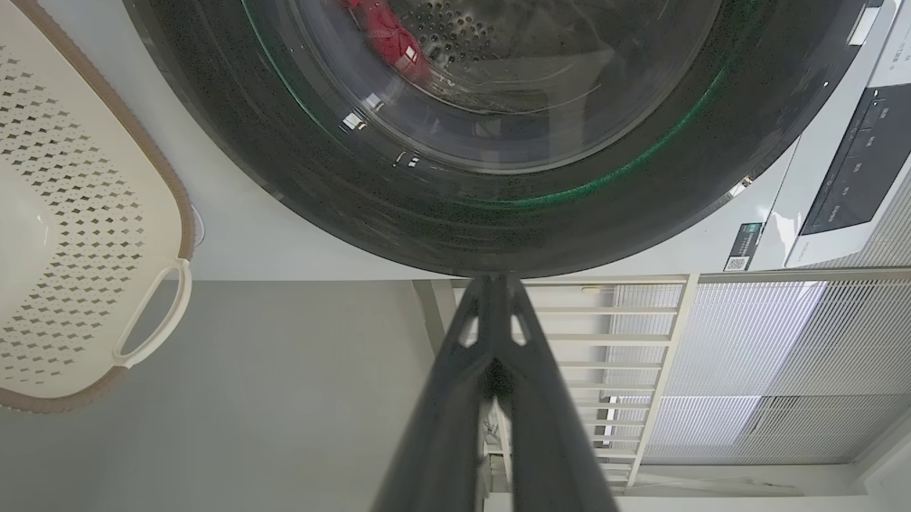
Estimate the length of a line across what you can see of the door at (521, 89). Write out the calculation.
Real span ≈ 49.9 cm
Opposite edges: (173, 89), (834, 89)
Span in the image = 834 − 173 = 661 px
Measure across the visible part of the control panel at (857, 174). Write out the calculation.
Real span ≈ 15.5 cm
Opposite edges: (827, 231), (908, 83)
Span in the image = √((908 − 827)² + (231 − 83)²) = 169 px
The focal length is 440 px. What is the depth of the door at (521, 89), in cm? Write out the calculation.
Depth = focal length × real span / span in the image = 440 × 49.9 / 661 = 33.2 cm
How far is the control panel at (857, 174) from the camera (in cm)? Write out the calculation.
Depth = focal length × real span / span in the image = 440 × 15.5 / 169 = 40.4 cm
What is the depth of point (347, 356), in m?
1.169
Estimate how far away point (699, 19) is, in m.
0.319
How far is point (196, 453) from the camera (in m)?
0.637
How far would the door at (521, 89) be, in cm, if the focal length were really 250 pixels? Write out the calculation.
Depth = focal length × real span / span in the image = 250 × 49.9 / 661 = 18.9 cm
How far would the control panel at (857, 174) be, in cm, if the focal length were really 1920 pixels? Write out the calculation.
Depth = focal length × real span / span in the image = 1920 × 15.5 / 169 = 176.1 cm
